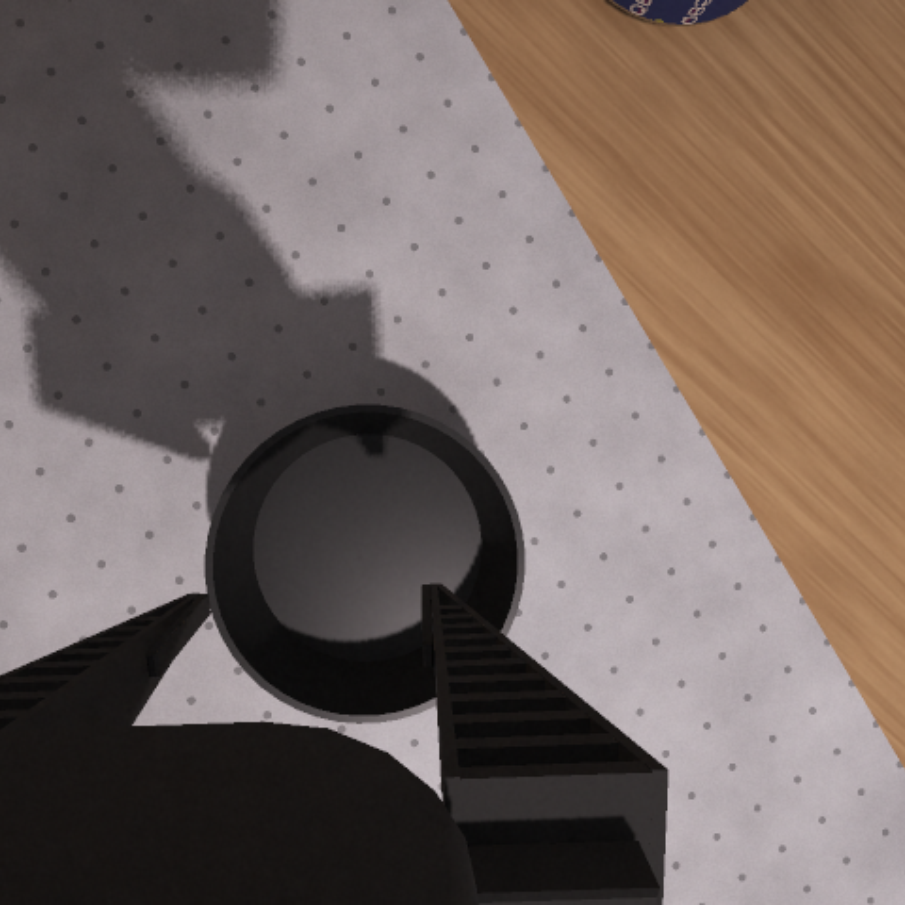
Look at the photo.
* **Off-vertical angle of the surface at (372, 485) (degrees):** 90
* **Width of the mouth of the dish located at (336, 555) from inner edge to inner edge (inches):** 3.5
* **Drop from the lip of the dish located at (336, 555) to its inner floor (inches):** 1.0
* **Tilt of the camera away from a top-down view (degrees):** 9
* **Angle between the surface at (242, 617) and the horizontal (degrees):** 78
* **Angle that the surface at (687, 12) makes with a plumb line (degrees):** 0
